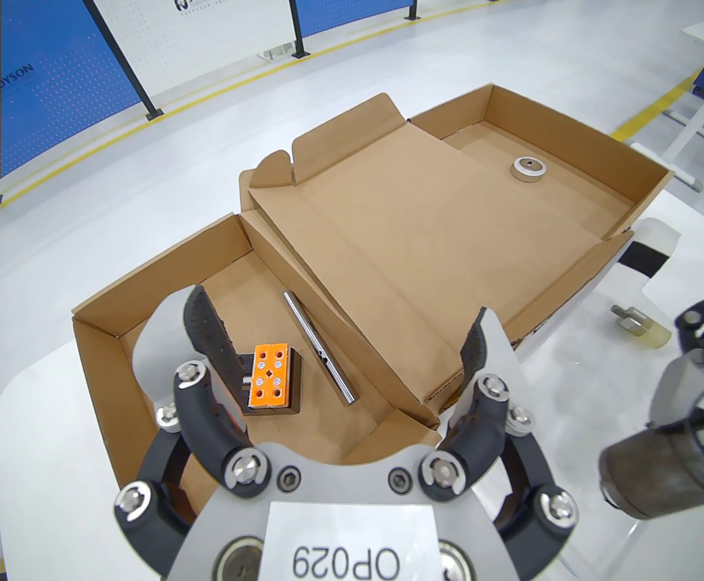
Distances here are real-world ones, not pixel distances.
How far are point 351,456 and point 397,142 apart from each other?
399 millimetres

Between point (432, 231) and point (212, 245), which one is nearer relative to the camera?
point (432, 231)

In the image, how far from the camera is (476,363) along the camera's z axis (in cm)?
9.6

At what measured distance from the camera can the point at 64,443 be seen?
0.267m

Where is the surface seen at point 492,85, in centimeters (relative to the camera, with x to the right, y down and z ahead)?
(27.4, -38.2, 45.3)

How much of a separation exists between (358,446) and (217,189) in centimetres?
171.5

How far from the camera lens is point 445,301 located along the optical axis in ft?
0.834

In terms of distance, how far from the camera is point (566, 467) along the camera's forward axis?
223 mm

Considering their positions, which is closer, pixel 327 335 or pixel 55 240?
pixel 327 335

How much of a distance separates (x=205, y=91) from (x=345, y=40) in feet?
5.238

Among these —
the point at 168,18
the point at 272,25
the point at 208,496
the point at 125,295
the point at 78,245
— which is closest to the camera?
the point at 208,496

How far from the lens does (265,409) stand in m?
0.237

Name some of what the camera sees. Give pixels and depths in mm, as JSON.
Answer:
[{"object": "cardboard box", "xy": [428, 242], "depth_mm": 289}, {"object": "rod", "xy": [321, 349], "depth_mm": 285}]

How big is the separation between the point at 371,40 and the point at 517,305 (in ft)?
11.778

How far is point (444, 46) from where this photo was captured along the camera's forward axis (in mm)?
2426

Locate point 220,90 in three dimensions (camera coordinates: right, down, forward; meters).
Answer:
(-1.087, -1.843, 2.275)

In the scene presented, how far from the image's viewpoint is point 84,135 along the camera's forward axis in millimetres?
2011

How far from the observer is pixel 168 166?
1732mm
